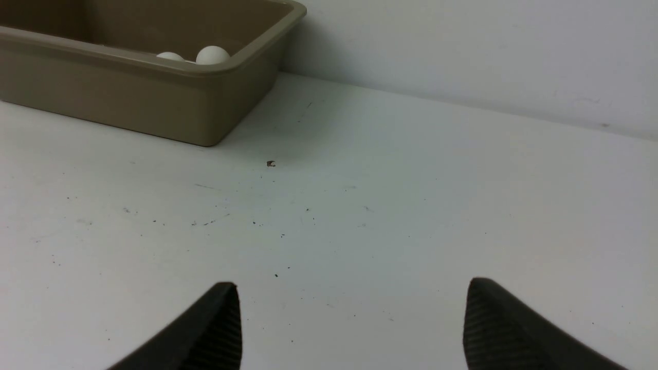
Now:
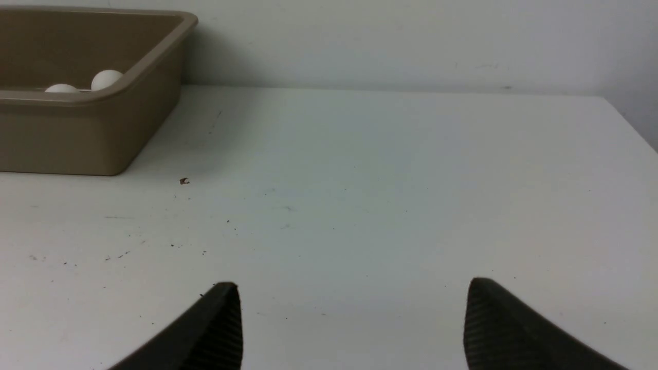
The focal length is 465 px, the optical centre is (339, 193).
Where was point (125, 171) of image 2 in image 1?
[218, 145]
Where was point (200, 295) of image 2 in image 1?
[274, 275]
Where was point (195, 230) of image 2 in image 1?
[275, 213]
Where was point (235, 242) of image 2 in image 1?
[312, 231]
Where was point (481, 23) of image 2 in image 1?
[592, 55]
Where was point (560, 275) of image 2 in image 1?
[643, 330]
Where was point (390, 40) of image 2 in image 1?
[492, 57]
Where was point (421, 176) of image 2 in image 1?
[505, 200]
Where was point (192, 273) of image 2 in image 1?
[269, 252]
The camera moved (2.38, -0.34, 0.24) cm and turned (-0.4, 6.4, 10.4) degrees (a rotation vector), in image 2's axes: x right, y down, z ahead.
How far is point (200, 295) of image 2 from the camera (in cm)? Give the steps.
Match in image 1: (274, 275)
Lens distortion: small
Corrected for the turn = (274, 275) rotated by (0.4, -6.4, -10.4) degrees = (236, 289)
Disparity in x = 236 - 200 = 36 px
Pixels from centre = 236 - 339 = -103 px
Depth = (focal length * move right - pixels from centre * move ahead) / disparity = (465 * 2.38 - (-103) * 0.24) / 36 = (1106.7 - (-24.72)) / 36 = 1131.42 / 36 = 31.4 cm
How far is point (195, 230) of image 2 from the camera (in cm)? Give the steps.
Match in image 1: (275, 213)
Lens distortion: small
Corrected for the turn = (275, 213) rotated by (0.4, -6.4, -10.4) degrees = (226, 226)
Disparity in x = 226 - 195 = 31 px
Pixels from centre = 226 - 339 = -113 px
Depth = (focal length * move right - pixels from centre * move ahead) / disparity = (465 * 2.38 - (-113) * 0.24) / 31 = (1106.7 - (-27.12)) / 31 = 1133.82 / 31 = 36.6 cm
